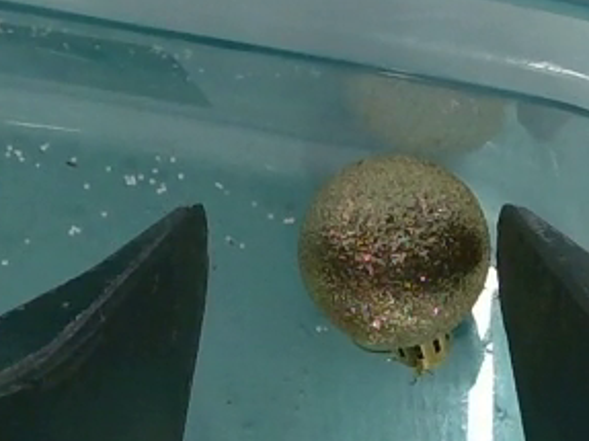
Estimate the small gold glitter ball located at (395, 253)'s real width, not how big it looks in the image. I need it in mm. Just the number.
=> 36
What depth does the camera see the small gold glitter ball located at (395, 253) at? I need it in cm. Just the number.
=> 14.5
